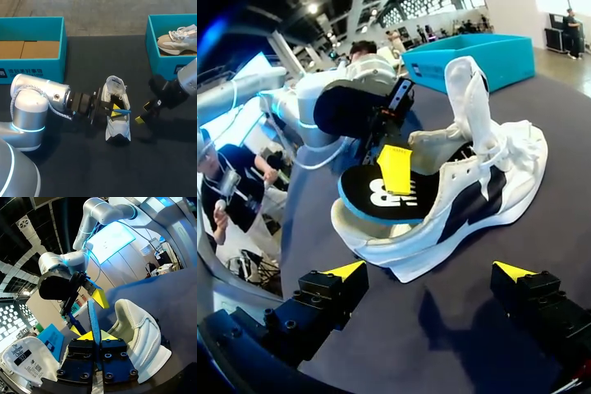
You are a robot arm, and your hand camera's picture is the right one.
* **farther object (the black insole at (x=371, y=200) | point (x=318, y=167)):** point (x=318, y=167)
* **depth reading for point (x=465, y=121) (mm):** 149
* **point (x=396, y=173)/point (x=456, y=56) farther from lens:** point (x=456, y=56)
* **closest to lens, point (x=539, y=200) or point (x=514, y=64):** point (x=539, y=200)
